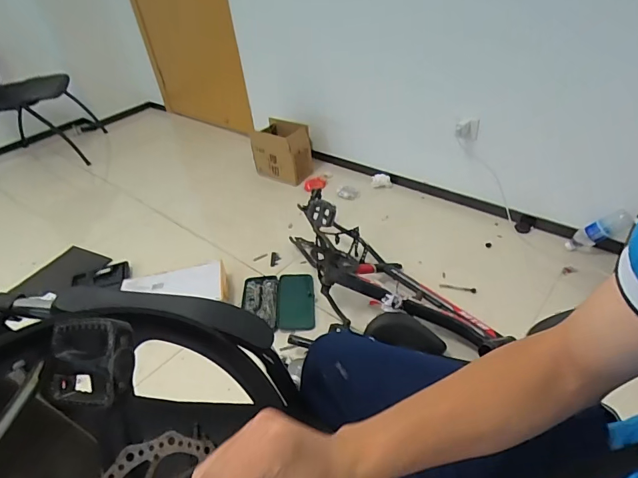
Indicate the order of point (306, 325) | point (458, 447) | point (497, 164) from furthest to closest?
point (497, 164) > point (306, 325) > point (458, 447)

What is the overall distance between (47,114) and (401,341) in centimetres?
235.7

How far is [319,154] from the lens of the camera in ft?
7.033

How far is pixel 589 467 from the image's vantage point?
39.2cm

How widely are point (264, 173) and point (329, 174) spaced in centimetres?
31.2

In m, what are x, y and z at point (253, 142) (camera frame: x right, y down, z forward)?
(-0.300, -0.440, 1.859)

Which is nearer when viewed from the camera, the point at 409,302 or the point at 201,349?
the point at 201,349

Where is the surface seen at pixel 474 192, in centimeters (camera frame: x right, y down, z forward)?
(60.8, -18.2, 160.4)

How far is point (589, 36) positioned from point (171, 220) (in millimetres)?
1645

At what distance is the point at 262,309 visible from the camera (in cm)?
134.1

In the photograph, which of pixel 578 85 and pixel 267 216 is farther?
pixel 267 216

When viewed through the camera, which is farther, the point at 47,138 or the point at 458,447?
the point at 47,138

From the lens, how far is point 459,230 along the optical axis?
64.66 inches

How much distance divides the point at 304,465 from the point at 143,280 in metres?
1.274

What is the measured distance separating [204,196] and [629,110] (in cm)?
154.4

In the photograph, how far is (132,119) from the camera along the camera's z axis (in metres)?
2.483

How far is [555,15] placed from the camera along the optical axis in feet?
3.572

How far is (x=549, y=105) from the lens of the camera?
1365 mm

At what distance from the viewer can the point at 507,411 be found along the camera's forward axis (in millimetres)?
336

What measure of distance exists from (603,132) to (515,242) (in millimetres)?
458

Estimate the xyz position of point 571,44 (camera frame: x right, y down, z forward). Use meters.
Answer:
(0.748, -0.575, 1.212)

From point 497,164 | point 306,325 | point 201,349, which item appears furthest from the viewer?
point 497,164

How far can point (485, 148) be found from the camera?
1.500 metres
